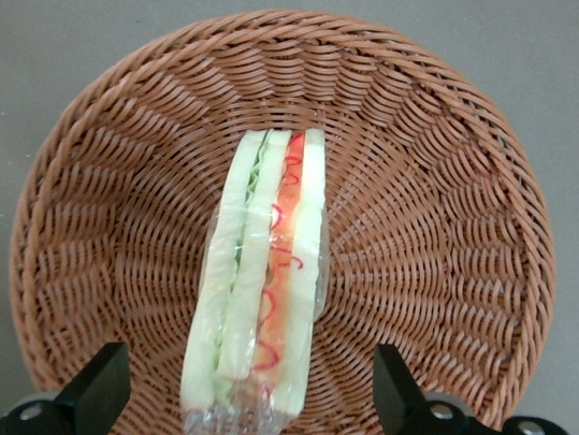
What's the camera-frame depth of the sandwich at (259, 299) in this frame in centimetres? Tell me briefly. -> 17.0 centimeters, roughly.
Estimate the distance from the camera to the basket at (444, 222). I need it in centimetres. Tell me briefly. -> 26.4 centimeters, roughly.
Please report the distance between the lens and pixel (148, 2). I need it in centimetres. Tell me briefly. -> 25.2 centimeters.
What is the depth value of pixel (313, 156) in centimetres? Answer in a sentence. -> That's 21.8 centimeters.
